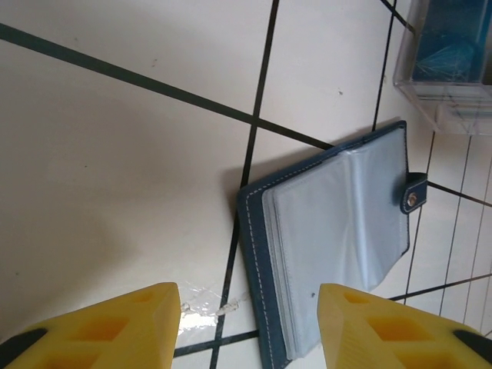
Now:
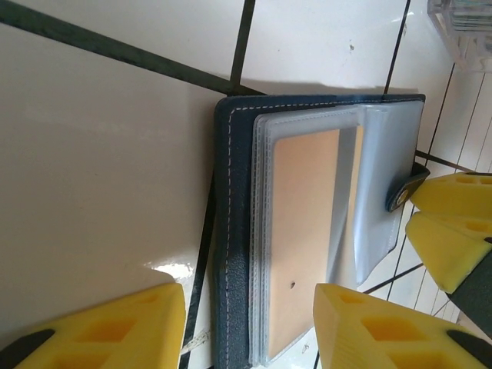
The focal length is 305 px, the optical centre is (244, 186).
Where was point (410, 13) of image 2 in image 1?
[388, 67]
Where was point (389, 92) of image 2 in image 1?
[376, 124]
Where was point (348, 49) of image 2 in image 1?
[338, 94]
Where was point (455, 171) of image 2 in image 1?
[460, 198]
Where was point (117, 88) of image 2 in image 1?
[186, 119]
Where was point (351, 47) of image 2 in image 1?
[340, 92]
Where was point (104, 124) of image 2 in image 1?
[178, 140]
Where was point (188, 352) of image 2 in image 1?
[223, 315]
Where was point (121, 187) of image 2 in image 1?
[185, 180]
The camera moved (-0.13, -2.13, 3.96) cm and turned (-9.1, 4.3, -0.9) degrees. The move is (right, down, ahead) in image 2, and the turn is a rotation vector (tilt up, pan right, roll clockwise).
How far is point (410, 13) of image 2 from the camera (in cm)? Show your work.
Same point in image 1: (388, 67)
Lens distortion: small
Corrected for the turn = (388, 67) rotated by (9.1, -4.3, 0.9) degrees = (373, 15)
Parallax in x = 373 - 410 = -37 px
Pixels from centre = 373 - 244 = 129 px
Depth = (focal length * move right - pixels from centre * move ahead) / parallax = (305 * (-0.13) - 129 * 3.96) / (-37) = (-39.65 - 510.84) / (-37) = -550.49 / (-37) = 14.9 cm
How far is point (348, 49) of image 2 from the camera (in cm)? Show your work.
Same point in image 1: (338, 94)
Lens distortion: small
Corrected for the turn = (338, 94) rotated by (9.1, -4.3, 0.9) degrees = (320, 42)
Parallax in x = 320 - 348 = -28 px
Pixels from centre = 320 - 244 = 76 px
Depth = (focal length * move right - pixels from centre * move ahead) / parallax = (305 * (-0.13) - 76 * 3.96) / (-28) = (-39.65 - 300.96) / (-28) = -340.61 / (-28) = 12.2 cm
